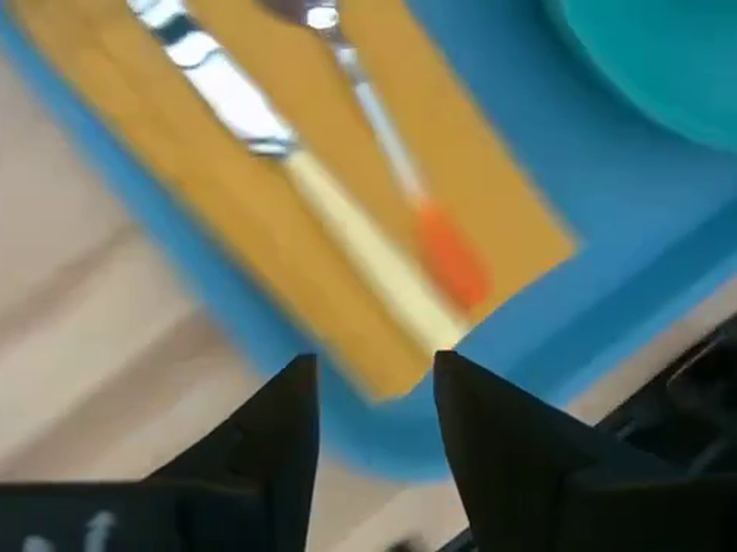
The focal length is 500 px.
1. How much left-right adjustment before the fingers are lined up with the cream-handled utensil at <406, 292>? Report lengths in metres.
right by 0.025 metres
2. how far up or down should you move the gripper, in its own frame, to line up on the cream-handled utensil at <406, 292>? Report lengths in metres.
down by 0.025 metres
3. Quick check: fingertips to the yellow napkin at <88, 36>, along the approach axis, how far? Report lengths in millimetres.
99 millimetres
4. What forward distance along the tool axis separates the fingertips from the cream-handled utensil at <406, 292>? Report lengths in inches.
4.4 inches
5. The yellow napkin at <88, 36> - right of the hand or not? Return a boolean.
false
